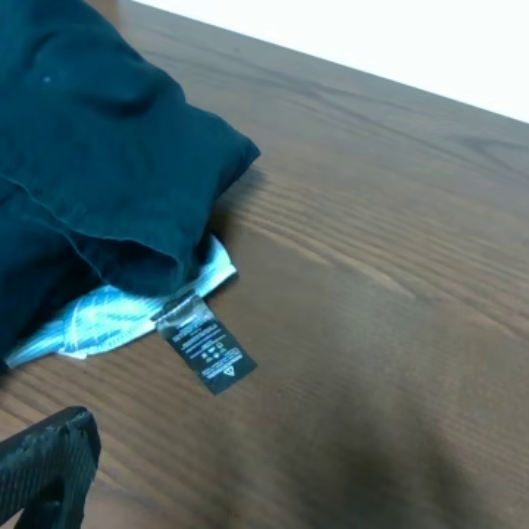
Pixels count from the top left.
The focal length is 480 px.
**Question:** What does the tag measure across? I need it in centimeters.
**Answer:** 2.8 centimetres

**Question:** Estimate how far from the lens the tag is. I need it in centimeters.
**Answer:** 27.6 centimetres

